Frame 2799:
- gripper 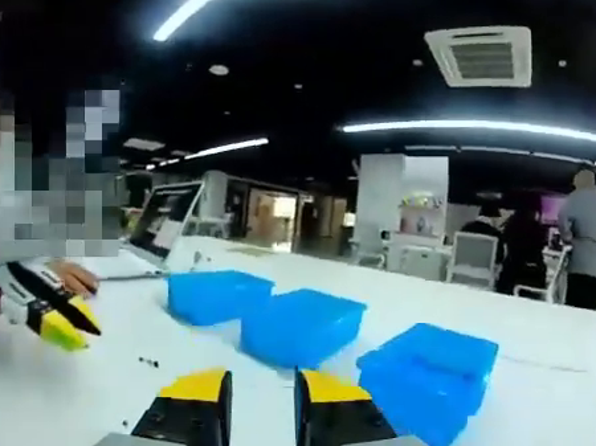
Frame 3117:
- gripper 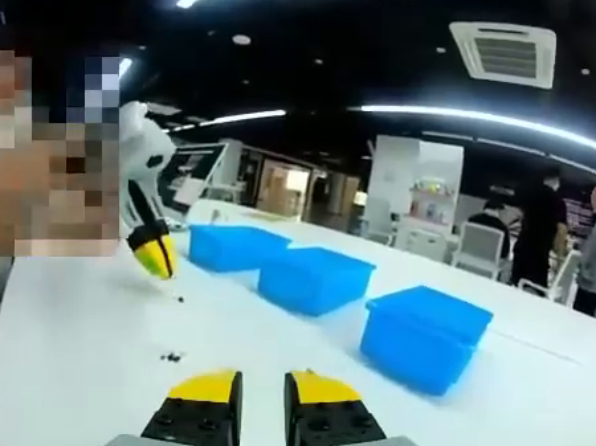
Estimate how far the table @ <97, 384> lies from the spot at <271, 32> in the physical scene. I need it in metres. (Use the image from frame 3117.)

3.24

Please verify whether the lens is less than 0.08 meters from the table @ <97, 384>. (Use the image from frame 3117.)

No

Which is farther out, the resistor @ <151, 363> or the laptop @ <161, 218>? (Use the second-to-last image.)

laptop

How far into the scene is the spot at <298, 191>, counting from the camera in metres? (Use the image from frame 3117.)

4.72

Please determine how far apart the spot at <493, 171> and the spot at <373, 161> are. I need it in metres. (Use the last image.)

2.23

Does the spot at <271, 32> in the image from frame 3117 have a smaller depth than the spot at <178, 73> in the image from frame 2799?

Yes

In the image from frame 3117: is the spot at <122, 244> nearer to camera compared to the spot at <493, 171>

Yes

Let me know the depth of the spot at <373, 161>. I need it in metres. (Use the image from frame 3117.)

4.85

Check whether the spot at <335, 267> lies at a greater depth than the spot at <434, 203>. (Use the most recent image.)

No

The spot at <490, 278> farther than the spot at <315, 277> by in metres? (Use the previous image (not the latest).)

1.19

